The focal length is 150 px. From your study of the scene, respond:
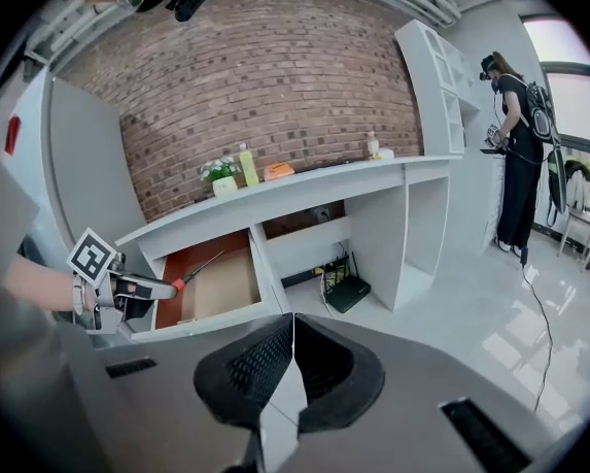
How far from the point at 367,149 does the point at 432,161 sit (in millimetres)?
606

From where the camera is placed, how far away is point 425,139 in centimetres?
92.8

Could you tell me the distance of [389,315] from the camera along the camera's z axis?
68.5 cm

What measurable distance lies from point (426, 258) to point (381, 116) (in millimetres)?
1015

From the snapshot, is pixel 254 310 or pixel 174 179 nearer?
pixel 254 310

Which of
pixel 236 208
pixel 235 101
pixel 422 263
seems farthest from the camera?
pixel 422 263

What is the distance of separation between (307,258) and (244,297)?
0.673 m

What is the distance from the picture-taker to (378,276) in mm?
752

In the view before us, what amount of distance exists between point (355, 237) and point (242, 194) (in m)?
0.747

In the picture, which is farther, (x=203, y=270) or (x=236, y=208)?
(x=203, y=270)

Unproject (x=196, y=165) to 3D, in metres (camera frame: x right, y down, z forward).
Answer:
(-0.551, -0.399, 0.745)

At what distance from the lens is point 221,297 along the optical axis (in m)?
0.398

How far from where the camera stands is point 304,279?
1092 mm

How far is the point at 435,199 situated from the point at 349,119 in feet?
2.352

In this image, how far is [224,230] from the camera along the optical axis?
36.6 cm

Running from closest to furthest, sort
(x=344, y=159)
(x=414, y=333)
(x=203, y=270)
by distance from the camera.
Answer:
(x=203, y=270)
(x=414, y=333)
(x=344, y=159)

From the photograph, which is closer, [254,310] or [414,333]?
[254,310]

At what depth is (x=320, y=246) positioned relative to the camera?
3.039 ft

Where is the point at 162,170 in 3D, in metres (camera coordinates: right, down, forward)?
(-0.759, -0.382, 0.696)

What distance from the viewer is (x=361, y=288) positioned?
853mm

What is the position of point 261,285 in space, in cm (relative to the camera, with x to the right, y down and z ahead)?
(-7.0, 10.2, 30.9)

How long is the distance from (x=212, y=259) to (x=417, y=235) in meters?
1.036

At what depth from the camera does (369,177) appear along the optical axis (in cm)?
42.1
